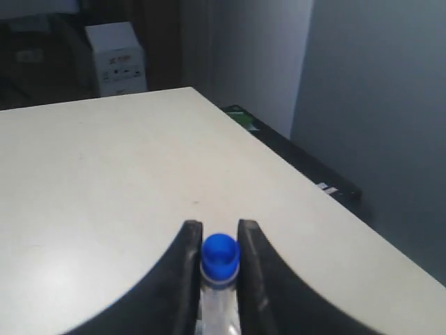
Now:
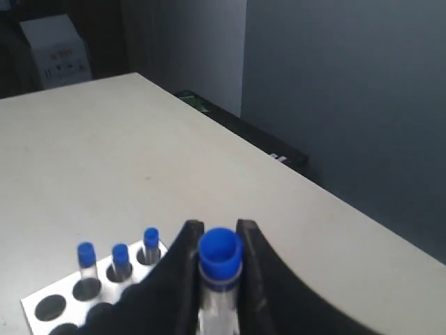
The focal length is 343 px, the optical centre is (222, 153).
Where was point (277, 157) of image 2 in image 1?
[326, 187]
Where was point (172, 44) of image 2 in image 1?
[227, 58]
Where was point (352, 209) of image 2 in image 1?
[418, 271]
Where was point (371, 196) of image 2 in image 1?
[429, 246]
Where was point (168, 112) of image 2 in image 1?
[220, 132]
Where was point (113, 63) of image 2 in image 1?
[167, 71]
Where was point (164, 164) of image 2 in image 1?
[212, 189]
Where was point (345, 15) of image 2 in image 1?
[422, 47]
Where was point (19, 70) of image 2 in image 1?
[79, 70]
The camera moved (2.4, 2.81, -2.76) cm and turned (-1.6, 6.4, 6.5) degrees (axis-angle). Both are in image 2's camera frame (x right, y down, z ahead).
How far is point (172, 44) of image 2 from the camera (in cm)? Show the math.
Match in image 1: (227, 58)
Lens distortion: small
With the camera's turn undone = (227, 58) rotated by (1.6, -6.4, -6.5) degrees = (177, 49)
Disparity in x = 177 − 172 = 5 px, too small to triangulate
Estimated depth ≈ 138.4 cm
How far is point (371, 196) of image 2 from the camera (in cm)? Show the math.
Match in image 1: (429, 246)
Lens distortion: small
With the camera's turn undone = (429, 246) rotated by (1.6, -6.4, -6.5) degrees = (387, 210)
Disparity in x = 387 − 371 = 16 px
Pixels from centre = 387 − 222 = 165 px
Depth = (focal length × move right − pixels from centre × move ahead) ÷ disparity = (343 × 2.4 − 165 × (-2.76)) ÷ 16 = (823.2 − (-455.4)) ÷ 16 = 1278.6 ÷ 16 = 79.9 cm
